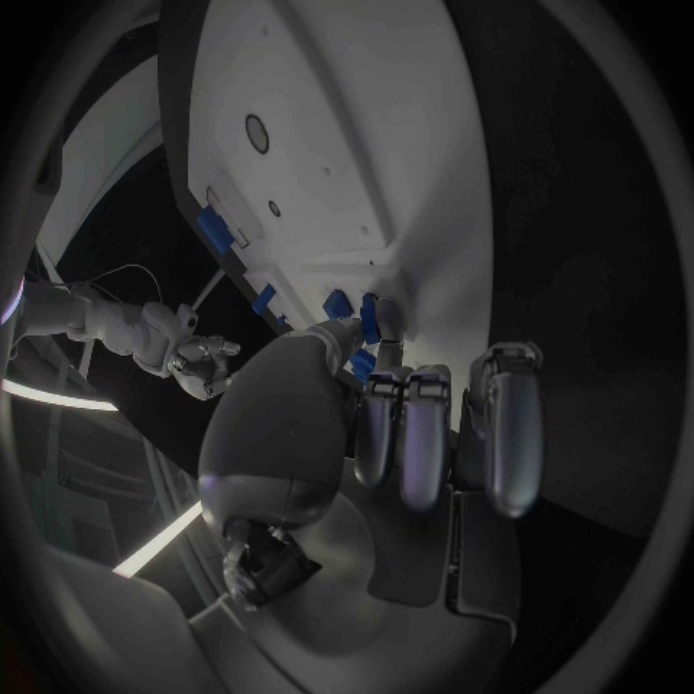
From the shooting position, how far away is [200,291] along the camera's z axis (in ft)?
3.309

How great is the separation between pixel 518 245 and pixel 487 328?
0.147 ft

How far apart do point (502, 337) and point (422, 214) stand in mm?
77

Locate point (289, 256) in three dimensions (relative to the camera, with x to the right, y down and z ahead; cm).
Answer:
(-6.4, -7.7, 19.2)

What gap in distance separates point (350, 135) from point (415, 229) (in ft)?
0.152

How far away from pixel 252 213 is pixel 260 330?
124.7cm

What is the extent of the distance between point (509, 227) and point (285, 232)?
0.150 meters

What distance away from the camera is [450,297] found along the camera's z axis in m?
0.102

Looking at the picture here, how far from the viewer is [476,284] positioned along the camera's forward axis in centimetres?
8.4

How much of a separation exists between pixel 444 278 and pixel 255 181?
143 millimetres

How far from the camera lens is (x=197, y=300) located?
988mm

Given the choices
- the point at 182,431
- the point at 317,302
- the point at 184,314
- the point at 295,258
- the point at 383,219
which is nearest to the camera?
the point at 383,219

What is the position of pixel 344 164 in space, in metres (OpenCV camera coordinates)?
(-0.003, -0.066, 0.073)

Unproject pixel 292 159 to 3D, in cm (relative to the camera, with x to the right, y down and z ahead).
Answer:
(-3.2, -8.3, 8.6)

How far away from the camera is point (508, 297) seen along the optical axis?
3.23 inches

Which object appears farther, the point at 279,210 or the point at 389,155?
the point at 279,210

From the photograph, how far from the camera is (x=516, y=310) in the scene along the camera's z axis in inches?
3.24

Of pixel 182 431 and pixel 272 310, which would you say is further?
pixel 182 431

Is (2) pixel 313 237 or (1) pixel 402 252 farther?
(2) pixel 313 237

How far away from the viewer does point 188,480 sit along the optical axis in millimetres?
1366

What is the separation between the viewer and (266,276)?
24.6cm

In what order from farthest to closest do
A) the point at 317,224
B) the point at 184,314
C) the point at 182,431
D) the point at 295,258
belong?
the point at 182,431 > the point at 184,314 > the point at 295,258 > the point at 317,224

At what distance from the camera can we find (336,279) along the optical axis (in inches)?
5.95
